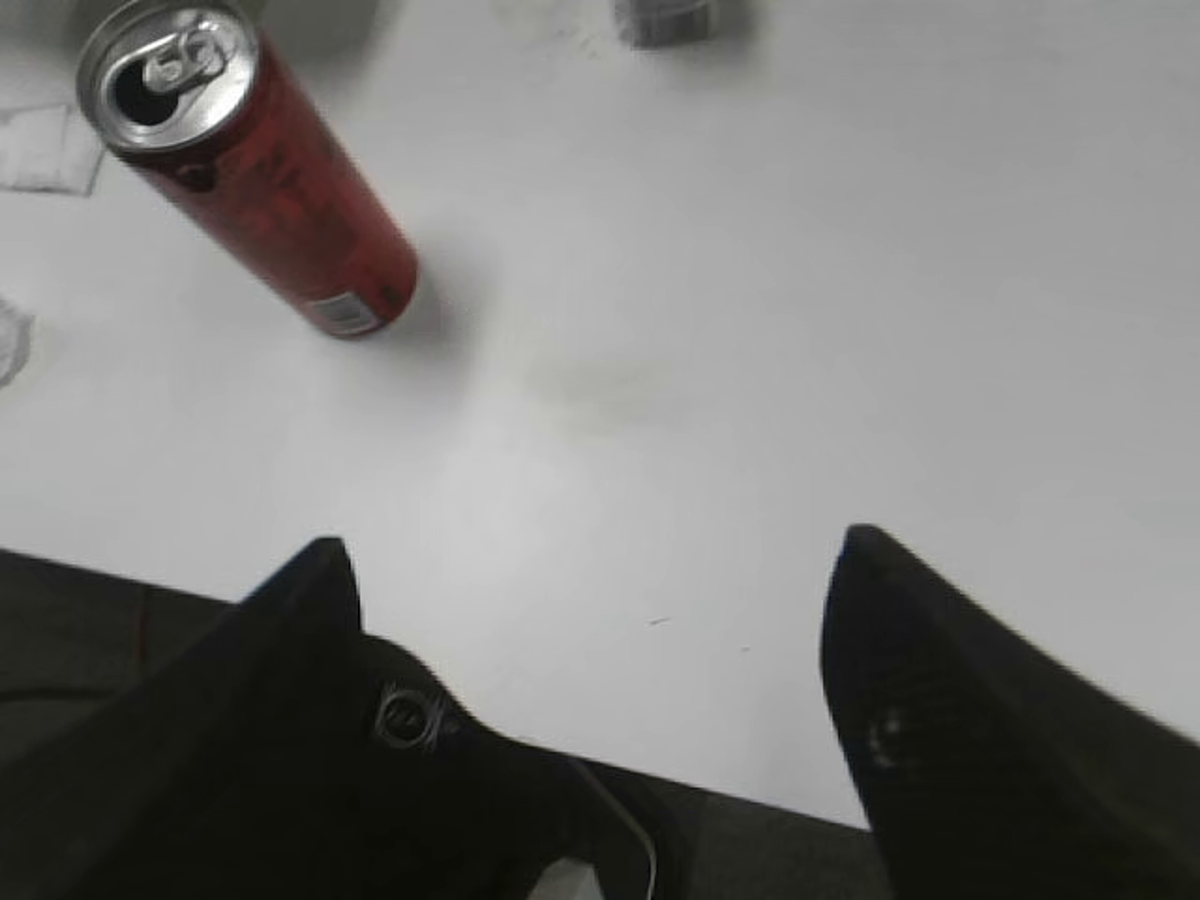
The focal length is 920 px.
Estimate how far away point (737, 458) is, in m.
0.342
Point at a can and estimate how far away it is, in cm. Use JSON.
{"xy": [190, 94], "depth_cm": 25.3}
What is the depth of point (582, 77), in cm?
39.8
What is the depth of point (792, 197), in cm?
36.8
